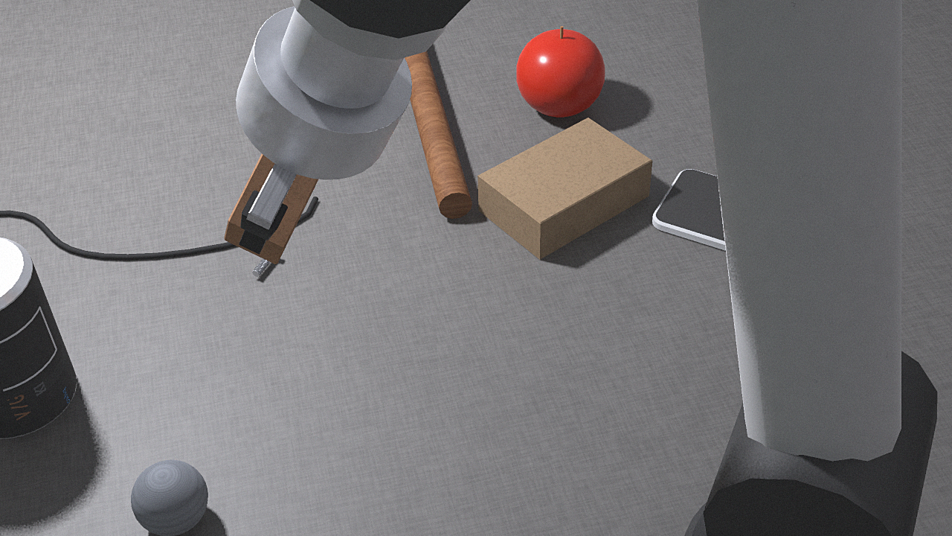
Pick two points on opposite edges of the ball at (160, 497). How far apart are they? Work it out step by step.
Real size: about 4.2 cm
Endpoints: (131, 497), (207, 497)
Size in the image = 207 - 131 = 76 px
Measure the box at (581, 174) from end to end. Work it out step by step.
Real size: about 11.6 cm
Endpoints: (496, 224), (631, 146)
Size in the image = sqrt((631 - 496)^2 + (224 - 146)^2) = 156 px
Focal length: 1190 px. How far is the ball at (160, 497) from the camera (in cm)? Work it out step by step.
Depth = focal length * real size / size in the image = 1190 * 4.2 / 76 = 65.8 cm
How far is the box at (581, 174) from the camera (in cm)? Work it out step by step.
Depth = focal length * real size / size in the image = 1190 * 11.6 / 156 = 88.5 cm
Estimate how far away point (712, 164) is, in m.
0.92
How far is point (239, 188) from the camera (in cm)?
91.3
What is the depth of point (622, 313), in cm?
80.6
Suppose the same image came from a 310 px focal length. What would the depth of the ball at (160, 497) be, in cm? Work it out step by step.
Depth = focal length * real size / size in the image = 310 * 4.2 / 76 = 17.1 cm
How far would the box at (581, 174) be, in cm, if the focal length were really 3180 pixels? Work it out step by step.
Depth = focal length * real size / size in the image = 3180 * 11.6 / 156 = 236.5 cm
